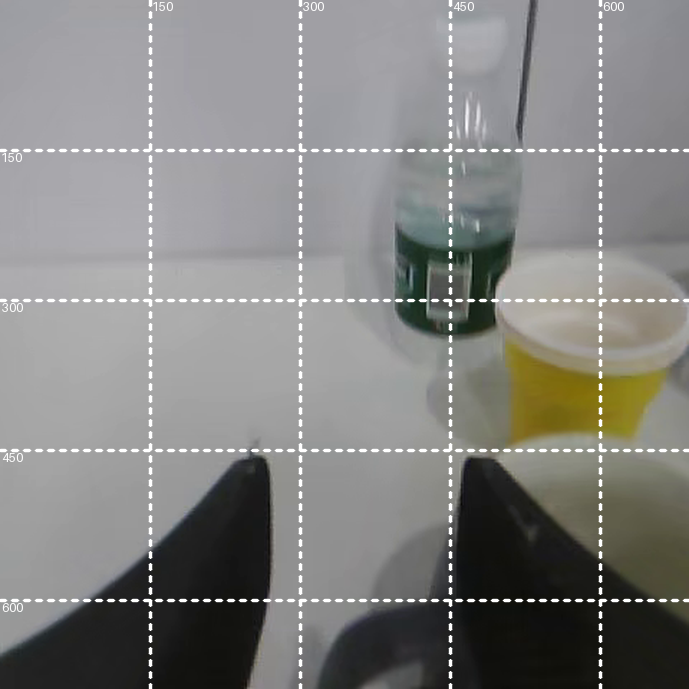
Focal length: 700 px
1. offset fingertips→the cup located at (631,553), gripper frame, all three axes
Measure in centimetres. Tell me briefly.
Go 9 cm right, 7 cm down and 8 cm forward.
